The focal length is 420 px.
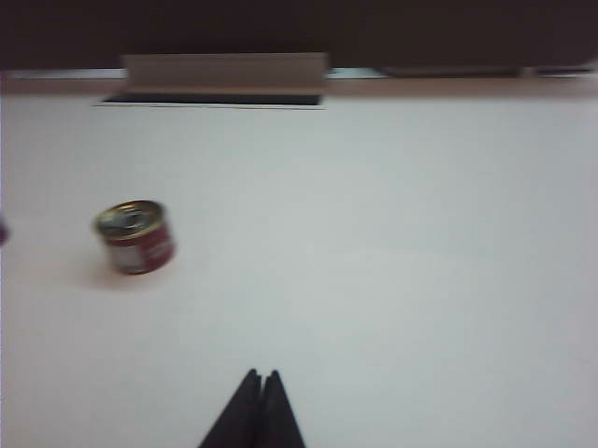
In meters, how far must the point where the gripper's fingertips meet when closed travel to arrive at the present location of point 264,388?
0.159

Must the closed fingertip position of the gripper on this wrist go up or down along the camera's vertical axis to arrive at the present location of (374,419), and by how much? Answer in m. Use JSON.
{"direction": "down", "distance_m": 0.068}

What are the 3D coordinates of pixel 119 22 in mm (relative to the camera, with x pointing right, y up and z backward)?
(-336, 363, -776)

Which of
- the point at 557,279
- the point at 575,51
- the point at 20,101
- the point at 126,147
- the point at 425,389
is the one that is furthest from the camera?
the point at 20,101

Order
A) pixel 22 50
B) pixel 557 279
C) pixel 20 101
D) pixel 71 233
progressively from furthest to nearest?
1. pixel 22 50
2. pixel 20 101
3. pixel 71 233
4. pixel 557 279

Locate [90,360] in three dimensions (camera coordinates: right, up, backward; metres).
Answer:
(-0.136, -0.088, -0.271)

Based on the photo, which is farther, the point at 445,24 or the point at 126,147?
the point at 445,24

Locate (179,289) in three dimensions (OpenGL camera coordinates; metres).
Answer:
(-0.094, -0.051, -0.322)

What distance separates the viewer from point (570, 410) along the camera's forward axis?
22.5cm

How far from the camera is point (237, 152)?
1.725 feet

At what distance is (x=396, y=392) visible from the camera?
0.240 metres

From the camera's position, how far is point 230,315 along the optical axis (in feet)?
0.971

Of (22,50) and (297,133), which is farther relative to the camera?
(22,50)

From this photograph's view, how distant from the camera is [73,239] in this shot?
0.388 m

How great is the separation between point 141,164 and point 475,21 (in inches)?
21.49

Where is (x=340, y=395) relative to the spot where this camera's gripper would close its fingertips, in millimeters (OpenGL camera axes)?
(29, -60, -144)

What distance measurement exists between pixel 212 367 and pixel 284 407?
0.634 ft

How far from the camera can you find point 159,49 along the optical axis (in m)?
0.792

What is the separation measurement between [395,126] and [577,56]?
0.362 m

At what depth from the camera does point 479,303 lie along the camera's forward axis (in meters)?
0.292

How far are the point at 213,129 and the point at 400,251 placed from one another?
0.362 meters

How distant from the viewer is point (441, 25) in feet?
2.225

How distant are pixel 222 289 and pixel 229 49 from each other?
0.578m

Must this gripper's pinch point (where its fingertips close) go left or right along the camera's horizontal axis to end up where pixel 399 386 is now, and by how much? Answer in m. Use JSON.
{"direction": "right", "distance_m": 0.063}

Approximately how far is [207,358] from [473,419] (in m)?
0.156

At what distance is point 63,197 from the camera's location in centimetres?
45.6
